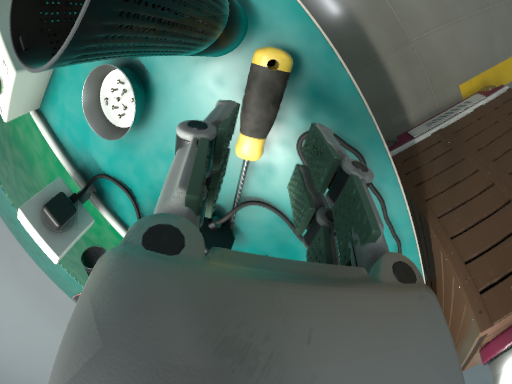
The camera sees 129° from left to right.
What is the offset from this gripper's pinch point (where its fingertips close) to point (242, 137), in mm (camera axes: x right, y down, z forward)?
(-18, -30, 64)

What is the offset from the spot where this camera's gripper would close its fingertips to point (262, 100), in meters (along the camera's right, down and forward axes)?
(-0.001, -0.054, 0.038)

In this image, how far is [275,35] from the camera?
6.34 inches

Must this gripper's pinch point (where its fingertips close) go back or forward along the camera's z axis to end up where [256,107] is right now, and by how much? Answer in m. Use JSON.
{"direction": "forward", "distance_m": 0.042}

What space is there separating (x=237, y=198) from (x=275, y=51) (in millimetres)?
150

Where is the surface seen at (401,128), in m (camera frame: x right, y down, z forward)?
(0.645, -0.281, 0.837)

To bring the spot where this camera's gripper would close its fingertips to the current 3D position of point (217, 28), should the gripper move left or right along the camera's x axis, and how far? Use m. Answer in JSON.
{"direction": "left", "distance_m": 0.029}

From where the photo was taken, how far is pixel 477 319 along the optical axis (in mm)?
209

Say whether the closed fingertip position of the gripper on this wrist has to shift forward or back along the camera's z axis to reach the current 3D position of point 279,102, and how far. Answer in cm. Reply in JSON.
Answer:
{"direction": "forward", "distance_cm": 4.3}

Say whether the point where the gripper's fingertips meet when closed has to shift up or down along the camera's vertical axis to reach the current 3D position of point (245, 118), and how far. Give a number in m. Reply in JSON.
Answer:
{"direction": "up", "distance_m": 0.043}

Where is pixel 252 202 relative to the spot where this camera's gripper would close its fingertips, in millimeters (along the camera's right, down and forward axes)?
(-10, 28, 116)

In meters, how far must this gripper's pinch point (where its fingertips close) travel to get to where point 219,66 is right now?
0.118

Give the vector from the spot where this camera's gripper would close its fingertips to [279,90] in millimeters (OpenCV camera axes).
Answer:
(12, -61, 35)

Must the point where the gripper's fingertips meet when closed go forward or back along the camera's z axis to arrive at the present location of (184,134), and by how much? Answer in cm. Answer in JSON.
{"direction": "back", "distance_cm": 5.1}

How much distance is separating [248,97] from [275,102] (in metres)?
0.022

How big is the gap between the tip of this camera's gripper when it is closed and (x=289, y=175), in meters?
0.105

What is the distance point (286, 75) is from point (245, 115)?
46 mm

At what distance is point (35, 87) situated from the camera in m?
0.185

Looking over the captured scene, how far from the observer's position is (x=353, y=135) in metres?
0.195

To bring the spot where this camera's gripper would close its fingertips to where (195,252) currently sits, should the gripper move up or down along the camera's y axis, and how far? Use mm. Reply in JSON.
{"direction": "down", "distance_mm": 28}
